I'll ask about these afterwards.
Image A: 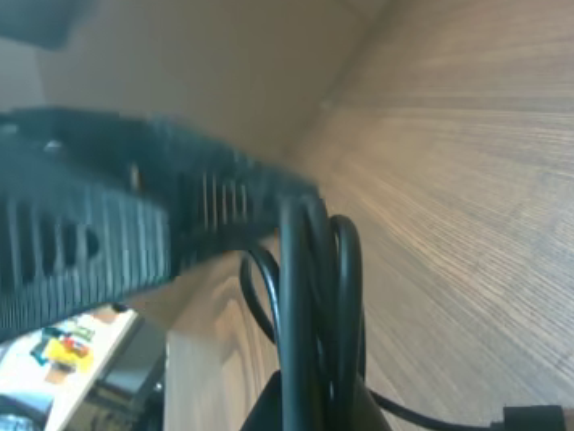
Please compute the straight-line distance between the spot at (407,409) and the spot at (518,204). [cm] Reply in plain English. The straight-line distance between the spot at (407,409) and the spot at (518,204) is 15.8 centimeters.
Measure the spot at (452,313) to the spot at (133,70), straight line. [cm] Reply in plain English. The spot at (452,313) and the spot at (133,70) sit about 67.9 centimeters from each other.
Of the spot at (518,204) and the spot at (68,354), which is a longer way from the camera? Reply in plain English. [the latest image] Ranking the spot at (518,204) and the spot at (68,354) by depth, the farther comes out as the spot at (68,354).
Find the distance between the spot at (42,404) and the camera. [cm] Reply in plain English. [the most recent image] Measured from the camera, the spot at (42,404) is 238.0 centimeters away.
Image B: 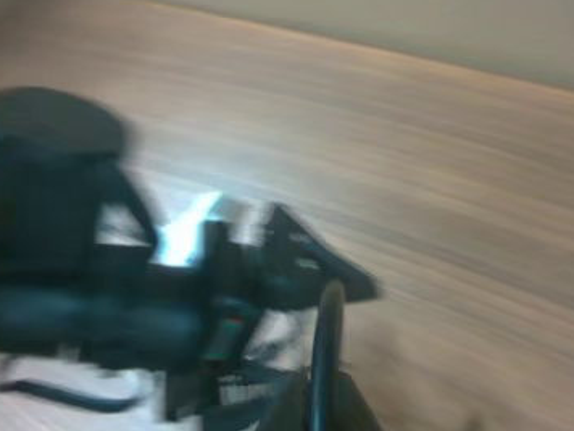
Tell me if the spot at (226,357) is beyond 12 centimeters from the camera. Yes
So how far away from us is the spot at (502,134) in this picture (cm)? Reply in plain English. From the lens, the spot at (502,134) is about 52.0 centimeters away.
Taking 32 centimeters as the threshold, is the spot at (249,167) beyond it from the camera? Yes
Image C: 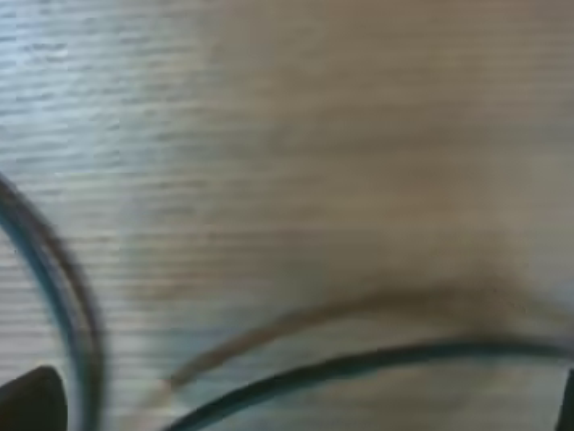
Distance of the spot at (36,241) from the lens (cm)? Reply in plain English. Looking through the camera, the spot at (36,241) is about 11.5 centimeters away.
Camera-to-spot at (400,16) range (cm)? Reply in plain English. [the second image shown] The spot at (400,16) lies at roughly 57.5 centimeters from the camera.
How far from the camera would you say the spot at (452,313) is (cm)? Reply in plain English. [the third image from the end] Looking through the camera, the spot at (452,313) is about 35.3 centimeters away.
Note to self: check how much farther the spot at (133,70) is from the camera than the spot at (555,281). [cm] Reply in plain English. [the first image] The distance from the camera to the spot at (133,70) exceeds that to the spot at (555,281) by 55.6 centimeters.
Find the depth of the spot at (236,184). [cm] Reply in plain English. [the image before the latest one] In camera coordinates, the spot at (236,184) has a depth of 57.5 centimeters.
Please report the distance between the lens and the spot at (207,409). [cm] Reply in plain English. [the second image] The range from the camera to the spot at (207,409) is 30.8 centimeters.
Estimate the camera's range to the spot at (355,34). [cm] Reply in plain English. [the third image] The depth of the spot at (355,34) is 9.6 centimeters.
